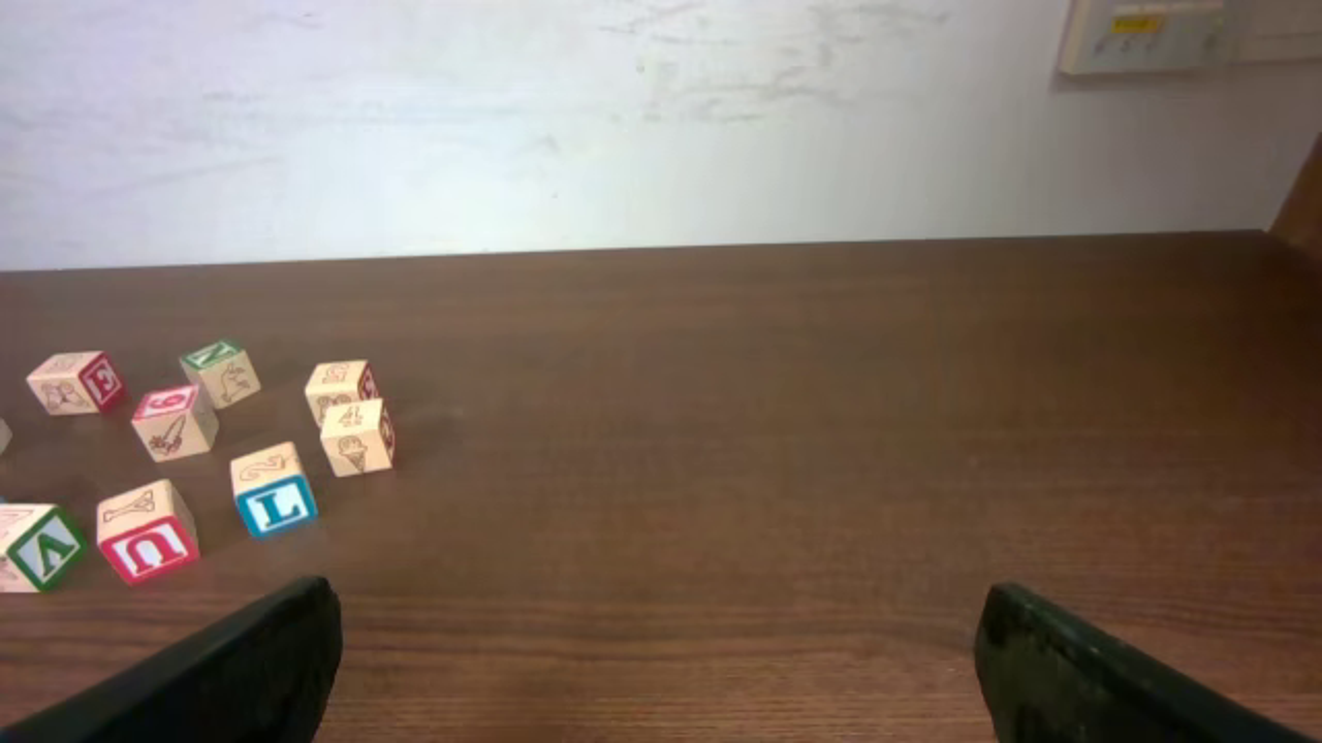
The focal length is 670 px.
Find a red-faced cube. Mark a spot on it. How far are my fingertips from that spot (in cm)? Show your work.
Where the fingertips would meet: at (653, 615), depth ≈ 9.5 cm
Red-faced cube: at (75, 382), depth ≈ 41.8 cm
Ahead = object depth − fingertip depth = 41.8 − 9.5 = 32.3 cm
Right of the fingertips ≈ -36.5 cm
Down from the fingertips ≈ -2.6 cm
Distance = √(ahead² + right² + down²) = √(32.3² + (-36.5)² + (-2.6)²) = 48.8 cm
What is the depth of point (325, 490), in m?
0.365
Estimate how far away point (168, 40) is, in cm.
52.8
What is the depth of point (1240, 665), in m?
0.264
